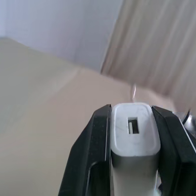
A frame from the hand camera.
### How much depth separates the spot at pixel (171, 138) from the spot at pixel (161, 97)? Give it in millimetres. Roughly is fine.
693

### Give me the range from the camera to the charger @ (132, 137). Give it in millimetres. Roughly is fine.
74

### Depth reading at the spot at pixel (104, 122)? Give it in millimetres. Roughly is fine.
76

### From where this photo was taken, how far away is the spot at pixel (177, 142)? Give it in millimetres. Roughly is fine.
61

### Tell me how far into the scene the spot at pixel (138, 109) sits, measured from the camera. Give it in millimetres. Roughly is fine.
87

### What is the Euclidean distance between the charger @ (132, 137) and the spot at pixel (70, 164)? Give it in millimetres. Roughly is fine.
29

